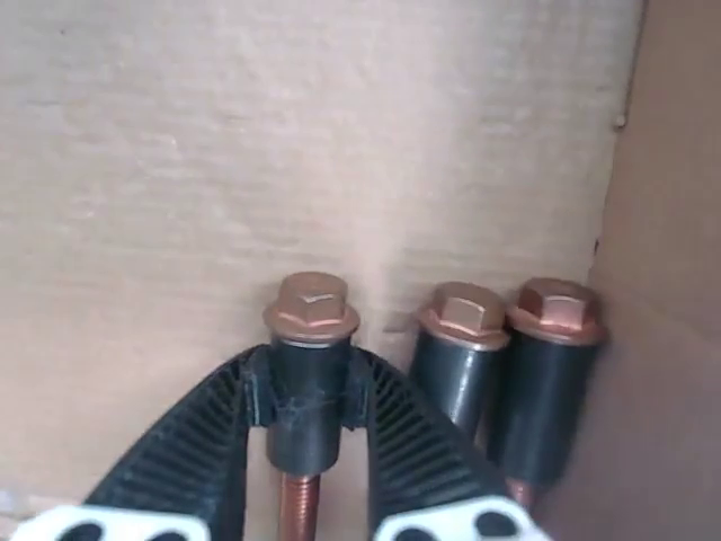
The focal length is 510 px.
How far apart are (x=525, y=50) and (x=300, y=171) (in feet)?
0.192

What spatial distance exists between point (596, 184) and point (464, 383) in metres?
0.057

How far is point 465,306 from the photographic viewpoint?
0.355 feet

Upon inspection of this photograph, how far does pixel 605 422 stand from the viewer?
111 millimetres

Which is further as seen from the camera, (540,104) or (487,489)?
(540,104)

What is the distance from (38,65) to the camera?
0.404 ft

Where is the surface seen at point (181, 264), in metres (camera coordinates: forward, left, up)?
(0.133, 0.044, 0.000)

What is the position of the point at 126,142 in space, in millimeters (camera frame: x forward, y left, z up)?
(126, 55, 29)

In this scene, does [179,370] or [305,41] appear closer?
[305,41]

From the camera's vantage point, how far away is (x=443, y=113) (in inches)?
4.73

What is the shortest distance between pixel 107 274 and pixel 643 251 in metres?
0.126

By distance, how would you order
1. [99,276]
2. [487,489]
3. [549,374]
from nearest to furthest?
1. [487,489]
2. [549,374]
3. [99,276]

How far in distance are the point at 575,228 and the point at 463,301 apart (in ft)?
0.122

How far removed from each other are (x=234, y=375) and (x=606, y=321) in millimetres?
83

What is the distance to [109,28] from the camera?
12.0cm

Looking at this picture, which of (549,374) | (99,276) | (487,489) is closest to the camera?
(487,489)

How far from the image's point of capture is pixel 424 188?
0.408 feet

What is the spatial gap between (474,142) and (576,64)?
27 millimetres

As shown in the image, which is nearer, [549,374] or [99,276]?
[549,374]

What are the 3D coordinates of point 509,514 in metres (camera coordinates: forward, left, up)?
(0.076, -0.023, -0.037)

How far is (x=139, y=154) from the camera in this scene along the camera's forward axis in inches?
4.99

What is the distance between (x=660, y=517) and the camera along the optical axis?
3.55 inches

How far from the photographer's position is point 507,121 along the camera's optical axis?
0.120 metres
